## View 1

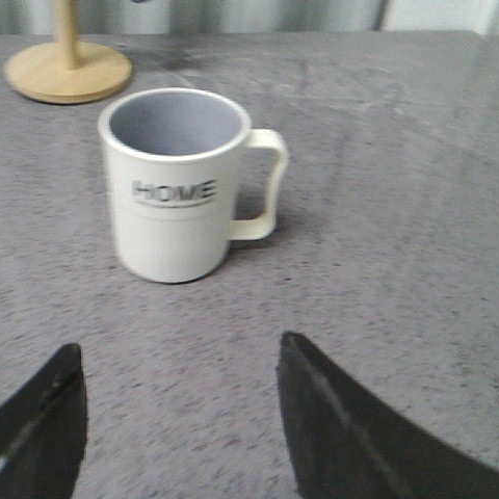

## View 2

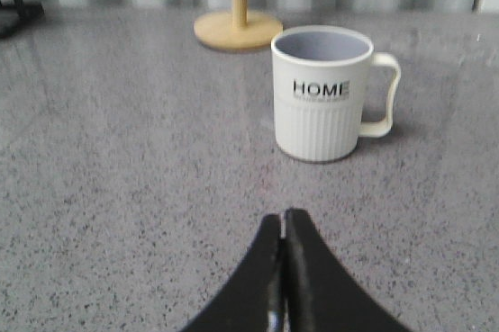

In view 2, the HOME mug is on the right.
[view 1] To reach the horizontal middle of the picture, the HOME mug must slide right.
